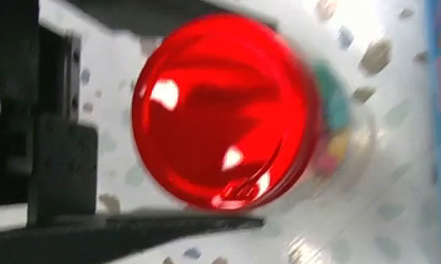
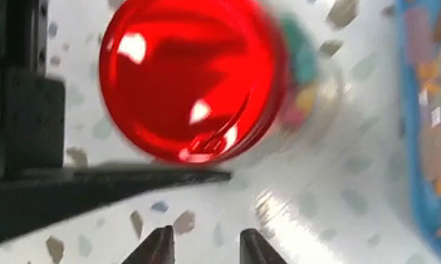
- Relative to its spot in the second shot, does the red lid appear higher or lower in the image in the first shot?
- lower
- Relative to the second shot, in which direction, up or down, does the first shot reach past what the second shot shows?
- up
